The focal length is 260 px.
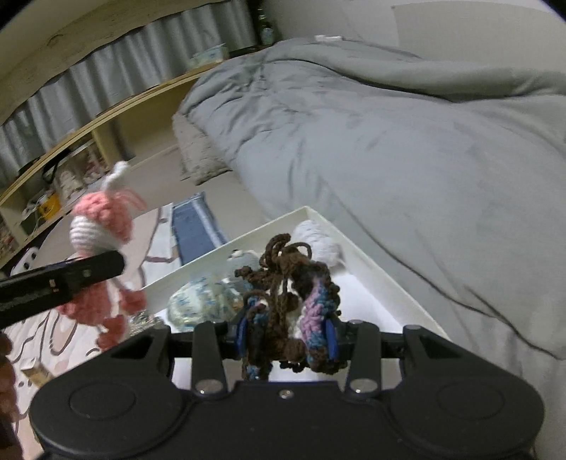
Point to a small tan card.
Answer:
(35, 370)

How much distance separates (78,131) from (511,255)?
1340 mm

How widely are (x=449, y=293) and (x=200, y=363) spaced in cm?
19.4

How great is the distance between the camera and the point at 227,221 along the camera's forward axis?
1.756 ft

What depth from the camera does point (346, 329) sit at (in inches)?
3.98

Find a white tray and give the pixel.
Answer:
(371, 269)

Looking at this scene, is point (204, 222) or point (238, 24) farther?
point (238, 24)

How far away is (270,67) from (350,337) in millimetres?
863

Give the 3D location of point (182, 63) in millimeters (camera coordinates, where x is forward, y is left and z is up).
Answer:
(1061, 568, 959)

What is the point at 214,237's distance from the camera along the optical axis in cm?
47.8

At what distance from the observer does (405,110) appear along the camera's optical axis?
340 millimetres

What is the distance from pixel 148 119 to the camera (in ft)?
3.61

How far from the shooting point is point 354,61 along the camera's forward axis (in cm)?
50.6

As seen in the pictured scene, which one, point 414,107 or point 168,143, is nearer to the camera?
point 414,107

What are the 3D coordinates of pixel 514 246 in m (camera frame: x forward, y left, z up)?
(0.143, -0.168, -0.001)

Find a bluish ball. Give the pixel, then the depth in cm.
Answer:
(202, 301), 30.6 cm

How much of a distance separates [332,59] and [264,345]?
0.70 meters

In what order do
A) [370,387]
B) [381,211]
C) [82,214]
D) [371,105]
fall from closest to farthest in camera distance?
[370,387] < [82,214] < [381,211] < [371,105]

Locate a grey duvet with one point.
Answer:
(389, 142)

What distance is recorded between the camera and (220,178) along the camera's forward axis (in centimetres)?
73.7

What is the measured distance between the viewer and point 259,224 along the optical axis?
50.2cm
